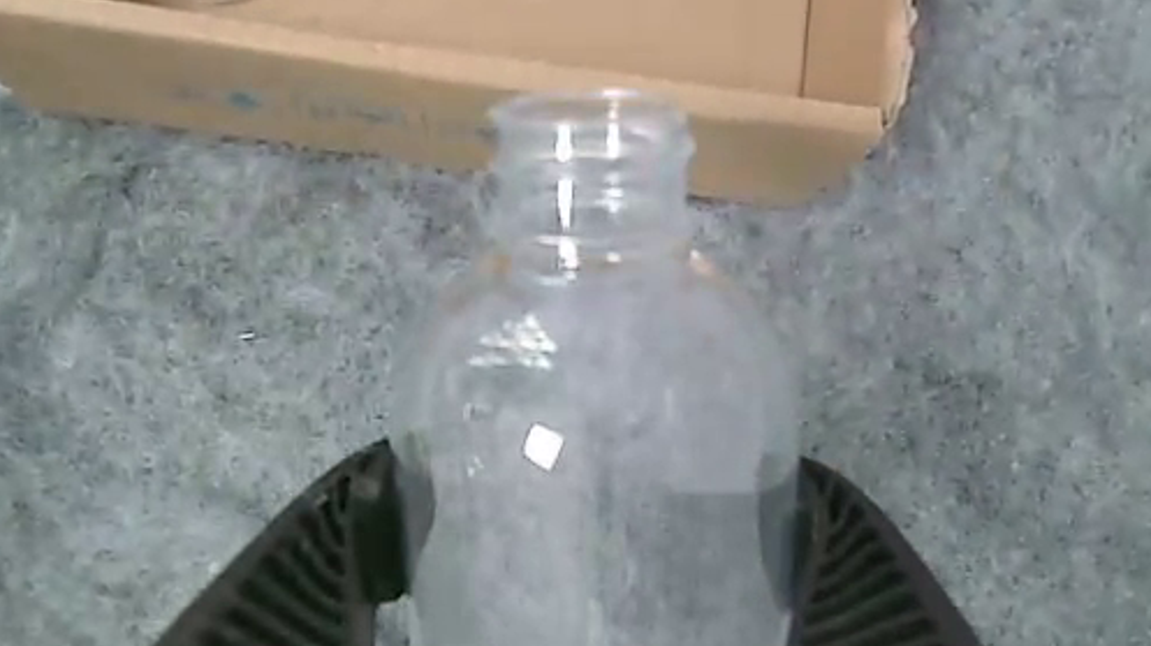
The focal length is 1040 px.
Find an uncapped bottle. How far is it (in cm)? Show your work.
Position in the image: (591, 427)
Endpoints: (404, 482), (795, 482)
Apparent span = 795 - 404 = 391 px
Actual span: about 4.6 cm
Depth = focal length * actual span / apparent span = 1040 * 4.6 / 391 = 12.2 cm
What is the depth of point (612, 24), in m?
0.222
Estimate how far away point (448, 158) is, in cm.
20.7
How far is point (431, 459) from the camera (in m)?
0.119
